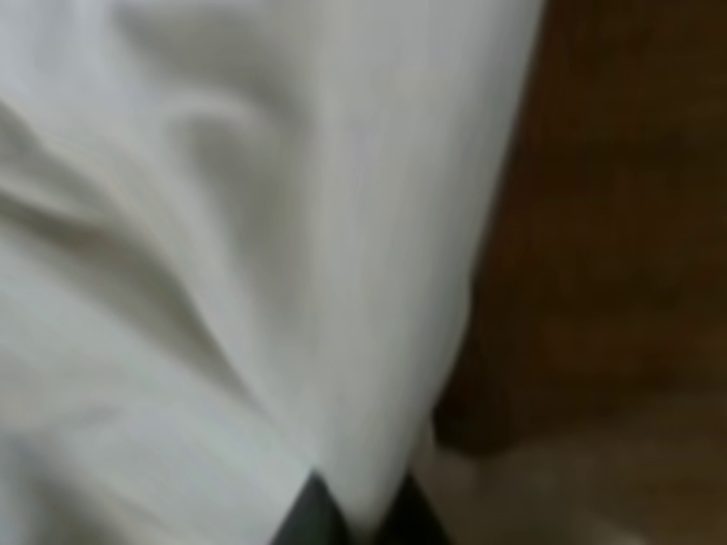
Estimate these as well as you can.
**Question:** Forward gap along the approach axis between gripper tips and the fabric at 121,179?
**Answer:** Only counting the approach direction, the fabric at 121,179 is forward of the fingertip plane by 14.2cm.

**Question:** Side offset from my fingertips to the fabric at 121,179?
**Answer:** Measured sideways from the fingers, the position of the fabric at 121,179 is 8.3cm to the left.

